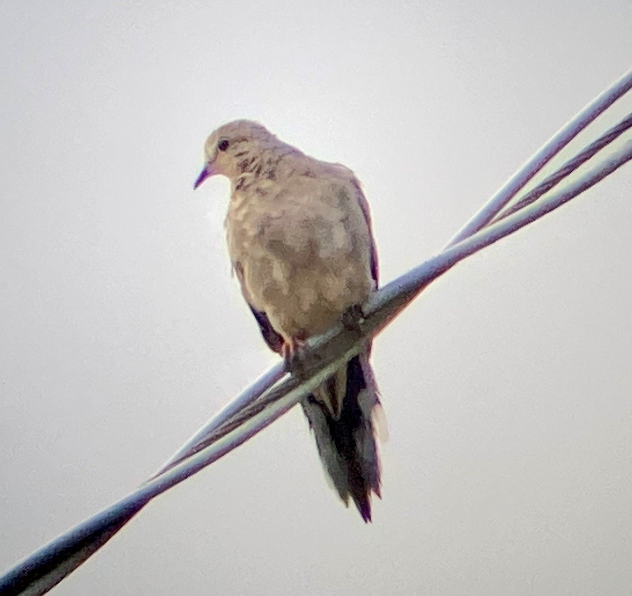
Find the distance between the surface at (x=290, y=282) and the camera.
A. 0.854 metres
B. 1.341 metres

A.

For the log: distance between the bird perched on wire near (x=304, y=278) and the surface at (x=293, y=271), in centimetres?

0.8 centimetres

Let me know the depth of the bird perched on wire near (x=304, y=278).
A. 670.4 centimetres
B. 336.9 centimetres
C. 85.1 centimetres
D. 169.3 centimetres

C.

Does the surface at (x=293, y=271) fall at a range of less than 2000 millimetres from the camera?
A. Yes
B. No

A.

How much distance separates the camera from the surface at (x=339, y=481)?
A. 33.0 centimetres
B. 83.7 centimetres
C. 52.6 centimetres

B.

